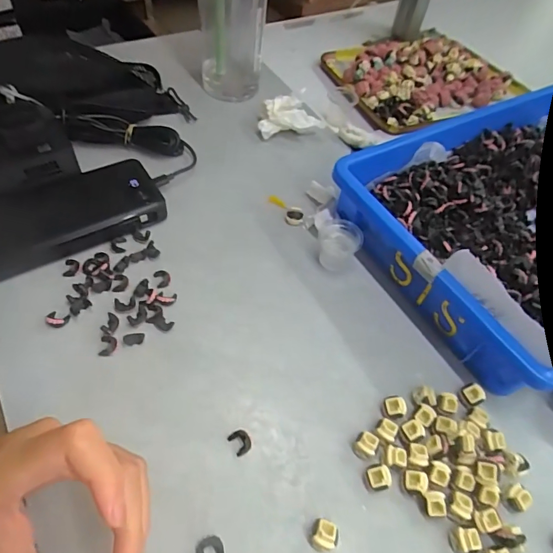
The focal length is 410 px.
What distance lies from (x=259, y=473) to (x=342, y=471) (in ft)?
0.19

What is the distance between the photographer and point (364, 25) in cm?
73.3

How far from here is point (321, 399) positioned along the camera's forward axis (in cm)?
31.0

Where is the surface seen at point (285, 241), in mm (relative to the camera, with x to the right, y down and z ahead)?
(9, -34, 399)

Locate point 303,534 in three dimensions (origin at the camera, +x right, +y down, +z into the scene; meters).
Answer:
(0.017, 0.162, 0.260)

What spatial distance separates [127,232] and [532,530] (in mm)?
383

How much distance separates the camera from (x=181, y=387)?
30.5 cm

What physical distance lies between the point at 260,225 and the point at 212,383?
0.544 ft

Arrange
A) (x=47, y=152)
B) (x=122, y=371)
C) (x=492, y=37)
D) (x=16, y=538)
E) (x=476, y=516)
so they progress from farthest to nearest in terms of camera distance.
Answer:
1. (x=492, y=37)
2. (x=47, y=152)
3. (x=122, y=371)
4. (x=476, y=516)
5. (x=16, y=538)

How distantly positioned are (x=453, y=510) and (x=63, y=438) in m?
0.24

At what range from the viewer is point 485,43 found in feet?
5.09

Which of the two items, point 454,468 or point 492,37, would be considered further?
point 492,37

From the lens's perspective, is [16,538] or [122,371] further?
[122,371]

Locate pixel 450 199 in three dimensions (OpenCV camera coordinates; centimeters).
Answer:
(17.1, -7.6, 40.8)

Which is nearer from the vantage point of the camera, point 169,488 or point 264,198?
point 169,488

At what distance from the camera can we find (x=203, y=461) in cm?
27.8

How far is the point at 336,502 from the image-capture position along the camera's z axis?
27.2 centimetres

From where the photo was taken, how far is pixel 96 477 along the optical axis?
0.568 feet

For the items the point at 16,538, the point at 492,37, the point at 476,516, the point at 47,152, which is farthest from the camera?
the point at 492,37

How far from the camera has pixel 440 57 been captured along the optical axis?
60.3cm

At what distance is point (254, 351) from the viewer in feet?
1.08

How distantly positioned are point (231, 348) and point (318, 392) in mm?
76

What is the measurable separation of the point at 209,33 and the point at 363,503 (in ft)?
1.89
